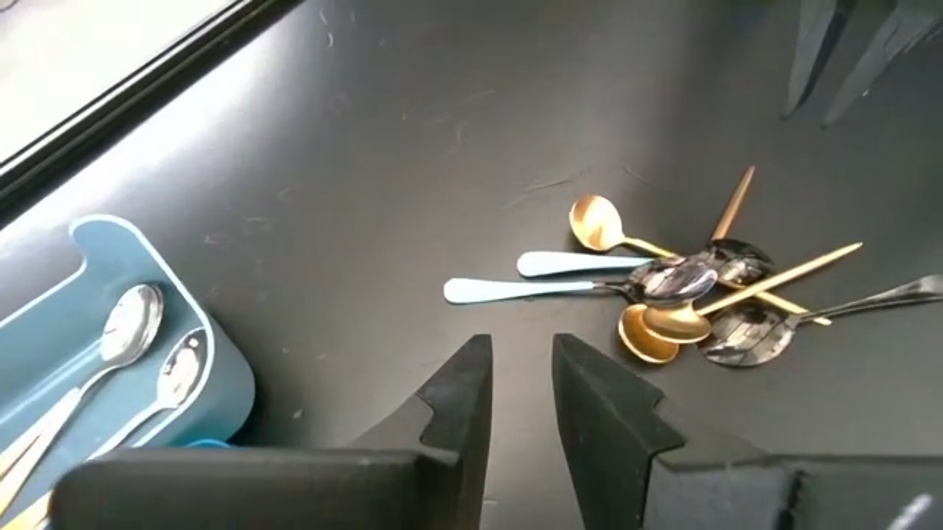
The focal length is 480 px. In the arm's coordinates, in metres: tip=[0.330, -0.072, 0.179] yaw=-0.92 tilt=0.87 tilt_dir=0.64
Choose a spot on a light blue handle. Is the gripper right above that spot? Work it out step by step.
Light blue handle: at (538, 264)
Spot straight below the gripper: (494, 465)
Offset right in the image ≈ 0.032 m
Offset up in the image ≈ 0.126 m
Image right, in the arm's axes = (cos(yaw), sin(yaw)) = (cos(-0.92), sin(-0.92)) = (0.606, -0.796)
Image up, in the arm's axes = (-sin(yaw), cos(yaw)) = (0.796, 0.606)
Move = offset right × image right + offset up × image up = 0.032 × (0.606, -0.796) + 0.126 × (0.796, 0.606) = (0.120, 0.051) m
New position = tip + move = (0.330, -0.072) + (0.120, 0.051) = (0.450, -0.021) m
Length of the move = √(0.120² + 0.051²) = 0.130 m
Lined up (within 0.02 m)? 0.130 ≥ 0.02, so no
